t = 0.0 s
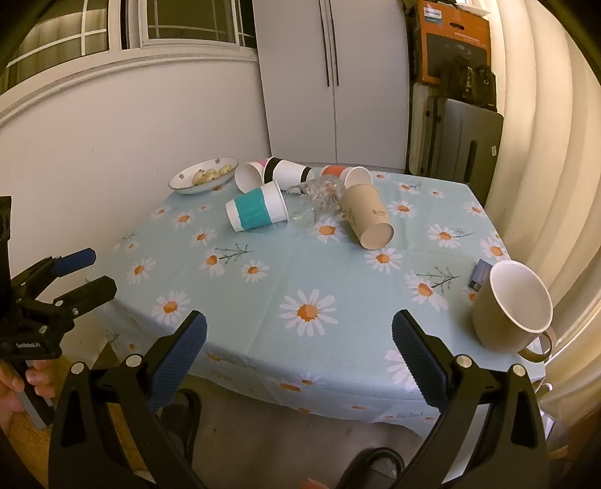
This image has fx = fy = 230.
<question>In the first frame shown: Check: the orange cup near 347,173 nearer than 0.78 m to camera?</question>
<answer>Yep</answer>
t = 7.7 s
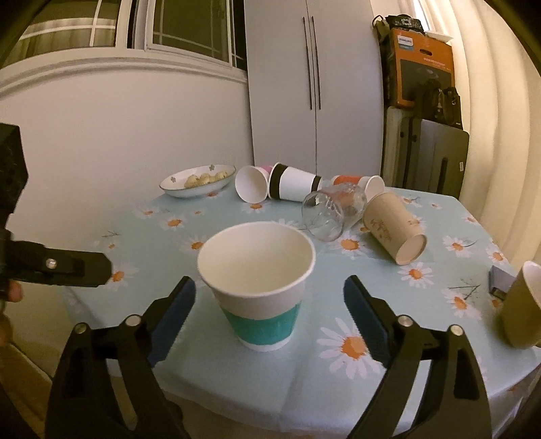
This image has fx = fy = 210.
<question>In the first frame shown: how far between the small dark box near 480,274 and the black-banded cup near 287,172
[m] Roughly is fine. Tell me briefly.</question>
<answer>Just about 0.39 m.</answer>
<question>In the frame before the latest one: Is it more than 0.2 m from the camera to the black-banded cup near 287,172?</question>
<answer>Yep</answer>
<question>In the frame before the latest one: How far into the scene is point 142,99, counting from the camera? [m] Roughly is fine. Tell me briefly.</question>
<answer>Looks like 0.58 m.</answer>
